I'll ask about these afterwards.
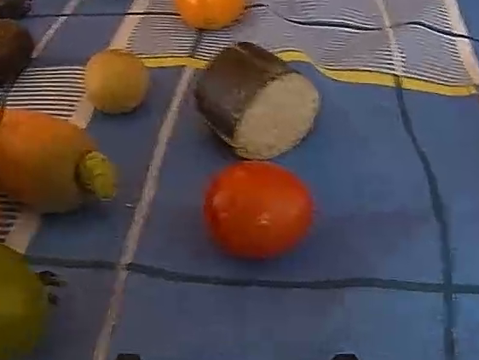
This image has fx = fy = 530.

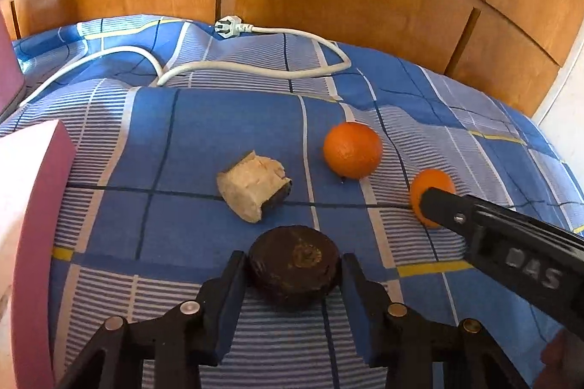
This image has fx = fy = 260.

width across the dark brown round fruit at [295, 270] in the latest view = 1.5 inches
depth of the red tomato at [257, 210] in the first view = 5.6 inches
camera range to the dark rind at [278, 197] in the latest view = 5.3 inches
